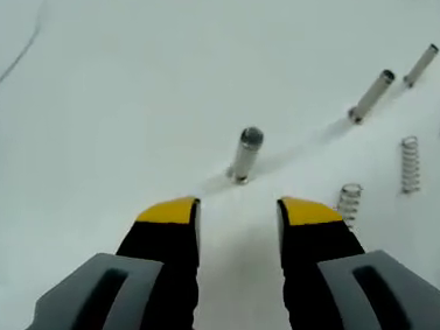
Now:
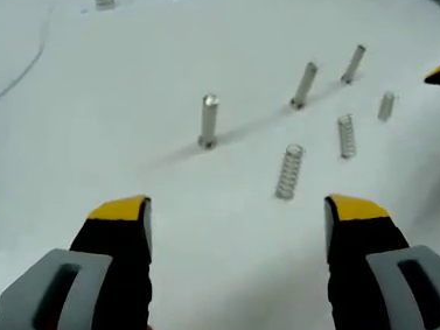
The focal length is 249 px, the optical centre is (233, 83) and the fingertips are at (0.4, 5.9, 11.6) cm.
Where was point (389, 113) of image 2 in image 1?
out of view
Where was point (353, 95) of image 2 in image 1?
[415, 103]
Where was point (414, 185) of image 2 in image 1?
out of view
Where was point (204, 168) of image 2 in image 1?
[235, 211]
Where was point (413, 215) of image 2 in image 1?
out of view
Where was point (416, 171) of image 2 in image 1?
out of view
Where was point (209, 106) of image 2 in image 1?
[248, 147]
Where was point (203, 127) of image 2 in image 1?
[236, 162]
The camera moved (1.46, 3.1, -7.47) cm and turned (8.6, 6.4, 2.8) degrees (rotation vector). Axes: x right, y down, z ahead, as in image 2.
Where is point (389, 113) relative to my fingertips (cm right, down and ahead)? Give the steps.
Same point in image 1: out of view, so can't triangulate
Depth ≈ 27.8 cm
Right of the camera ≈ 20.3 cm
Down from the camera ≈ 3.9 cm
Offset = (right, down, depth) - fingertips = (20.3, 3.9, 27.8) - (0.4, 5.9, 11.6) = (19.9, -2.0, 16.2) cm
Is that point where the fingertips would close? no
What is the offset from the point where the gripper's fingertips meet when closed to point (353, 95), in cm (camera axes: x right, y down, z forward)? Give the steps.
Same point in image 1: (415, 103)
Lens distortion: large, but it has little effect on this depth
Without the rotation = (415, 103) rotated by (-8.6, -6.4, -2.8) degrees = (380, 131)
Parallax in y = 131 - 95 = 36 px
Pixels from centre = 131 - 83 = 48 px
Depth = (focal length * move down - pixels from centre * move ahead) / parallax = (249 * 3.1 - 48 * (-7.47)) / 36 = (771.9 - (-358.56)) / 36 = 1130.46 / 36 = 31.4 cm
Right of the camera ≈ 16.4 cm
Down from the camera ≈ 1.6 cm
Offset = (right, down, depth) - fingertips = (16.4, 1.6, 31.4) - (0.4, 5.9, 11.6) = (16.0, -4.3, 19.8) cm
Is that point where the fingertips would close? no
